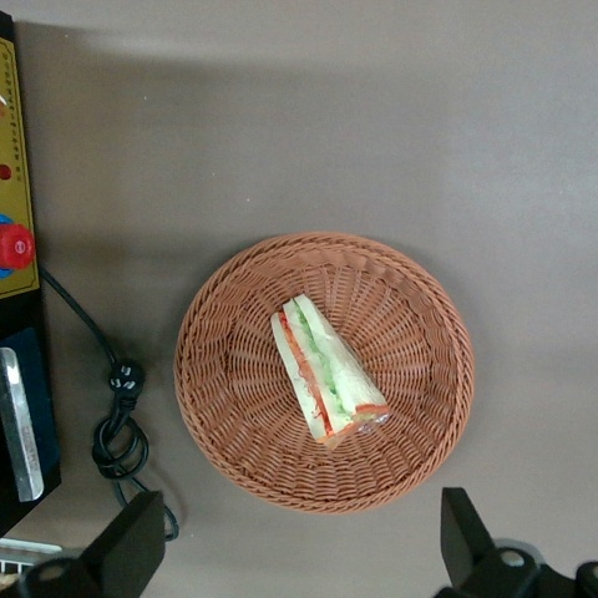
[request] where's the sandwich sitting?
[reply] the sandwich is inside the round wicker basket.
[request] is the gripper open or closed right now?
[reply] open, jaws wide apart
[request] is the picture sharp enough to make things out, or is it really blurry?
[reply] it's a bit soft and grainy, but clear enough to make things out.
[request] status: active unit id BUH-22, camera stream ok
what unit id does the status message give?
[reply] the active unit id is BUH-22.
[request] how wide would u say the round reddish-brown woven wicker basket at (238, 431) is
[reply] 29.2 cm.
